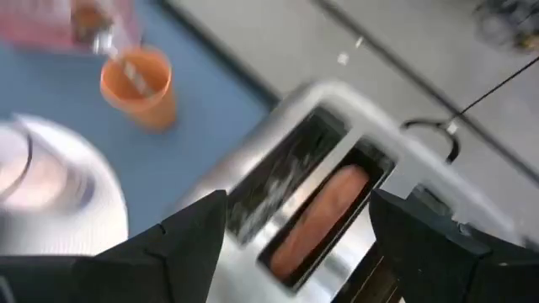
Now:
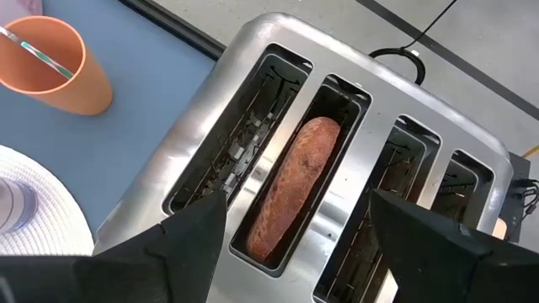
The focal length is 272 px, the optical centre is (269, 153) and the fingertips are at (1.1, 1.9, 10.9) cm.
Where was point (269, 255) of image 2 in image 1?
[289, 275]
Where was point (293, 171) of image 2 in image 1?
[321, 208]
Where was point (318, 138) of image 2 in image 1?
[348, 185]
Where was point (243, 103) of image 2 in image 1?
[286, 149]
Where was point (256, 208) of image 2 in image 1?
[283, 234]
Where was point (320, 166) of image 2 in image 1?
[344, 207]
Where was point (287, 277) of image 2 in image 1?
[302, 297]
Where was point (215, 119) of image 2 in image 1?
[261, 157]
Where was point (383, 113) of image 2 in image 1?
[404, 176]
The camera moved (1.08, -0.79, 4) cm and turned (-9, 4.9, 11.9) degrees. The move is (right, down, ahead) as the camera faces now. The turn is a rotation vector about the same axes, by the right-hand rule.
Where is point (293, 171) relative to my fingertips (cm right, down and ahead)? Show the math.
Same point in image 1: (321, 208)
Lens distortion: small
Corrected for the turn = (321, 208) rotated by (9, -4.9, -11.9) degrees = (302, 155)
Disparity in y = 155 - 171 = -16 px
Pixels from centre = 155 - 153 = 2 px
Depth = (focal length * move down - pixels from centre * move ahead) / disparity = (272 * (-0.79) - 2 * 4) / (-16) = (-214.88 - 8) / (-16) = -222.88 / (-16) = 13.9 cm
Right of the camera = (x - centre x) * depth / focal length = (293 - 269) * 13.9 / 272 = 1.2 cm
Down from the camera = (y - centre y) * depth / focal length = (171 - 153) * 13.9 / 272 = 0.9 cm
From the fingertips = (right, down, depth) - fingertips = (1.2, 0.9, 13.9) - (1.1, 1.9, 10.9) = (0.1, -1.0, 3.0) cm
Between the fingers? no
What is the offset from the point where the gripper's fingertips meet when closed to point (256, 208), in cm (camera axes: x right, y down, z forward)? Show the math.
Same point in image 1: (283, 234)
Lens distortion: small
Corrected for the turn = (283, 234) rotated by (9, -4.9, -11.9) degrees = (271, 187)
Disparity in y = 187 - 208 = -21 px
Pixels from centre = 187 - 153 = 34 px
Depth = (focal length * move down - pixels from centre * move ahead) / disparity = (272 * (-0.79) - 34 * 4) / (-21) = (-214.88 - 136) / (-21) = -350.88 / (-21) = 16.7 cm
Right of the camera = (x - centre x) * depth / focal length = (256 - 269) * 16.7 / 272 = -0.8 cm
Down from the camera = (y - centre y) * depth / focal length = (208 - 153) * 16.7 / 272 = 3.4 cm
From the fingertips = (right, down, depth) - fingertips = (-0.8, 3.4, 16.7) - (1.1, 1.9, 10.9) = (-1.9, 1.5, 5.8) cm
Between the fingers? no
